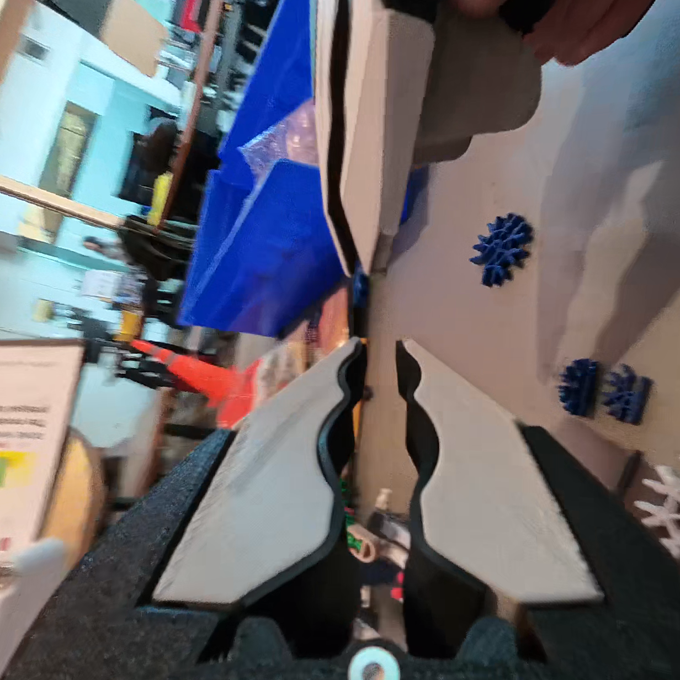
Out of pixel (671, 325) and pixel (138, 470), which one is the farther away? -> Pixel (138, 470)
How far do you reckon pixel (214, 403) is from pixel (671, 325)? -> Approximately 380.6 cm
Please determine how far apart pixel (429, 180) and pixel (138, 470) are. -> Approximately 163.9 cm
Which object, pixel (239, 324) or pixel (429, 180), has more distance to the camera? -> Pixel (239, 324)
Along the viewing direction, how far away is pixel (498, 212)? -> Approximately 24.9 cm
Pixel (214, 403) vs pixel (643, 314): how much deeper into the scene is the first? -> Approximately 358.0 cm
